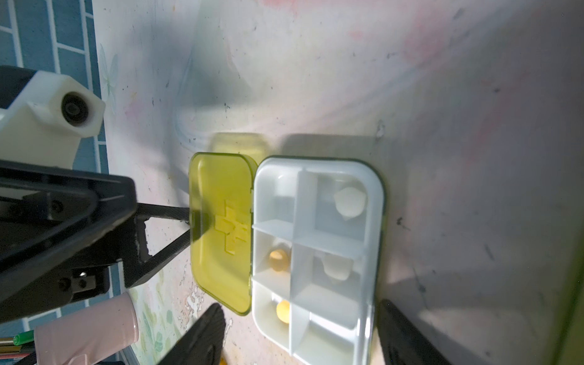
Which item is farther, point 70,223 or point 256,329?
point 256,329

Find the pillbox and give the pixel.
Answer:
(319,223)

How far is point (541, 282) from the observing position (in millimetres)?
63

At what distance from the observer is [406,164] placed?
0.083m

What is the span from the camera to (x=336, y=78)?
0.324 feet

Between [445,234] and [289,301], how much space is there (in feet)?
0.230

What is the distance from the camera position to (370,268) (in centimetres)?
8.6

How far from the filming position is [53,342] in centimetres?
30.7

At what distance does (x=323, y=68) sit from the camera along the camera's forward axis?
102 mm

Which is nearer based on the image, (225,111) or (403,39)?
(403,39)

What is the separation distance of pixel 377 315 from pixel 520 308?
4.7 cm

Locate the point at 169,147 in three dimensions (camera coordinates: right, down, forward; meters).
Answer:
(-0.129, -0.034, 0.222)

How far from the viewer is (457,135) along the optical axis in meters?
0.072

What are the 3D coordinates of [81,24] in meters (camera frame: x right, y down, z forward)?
(-0.388, -0.270, 0.397)

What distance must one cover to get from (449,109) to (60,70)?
0.594m

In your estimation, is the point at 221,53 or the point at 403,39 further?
the point at 221,53

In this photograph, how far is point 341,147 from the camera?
0.326 ft

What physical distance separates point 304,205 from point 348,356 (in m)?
0.073
